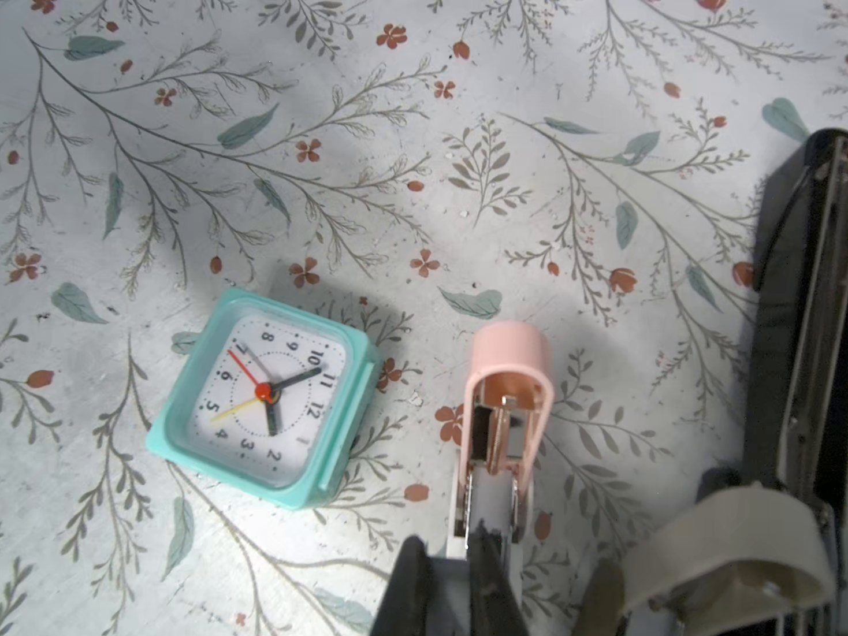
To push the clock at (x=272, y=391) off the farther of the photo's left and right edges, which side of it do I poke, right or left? left
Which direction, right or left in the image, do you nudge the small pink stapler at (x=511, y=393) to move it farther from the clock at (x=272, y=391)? right
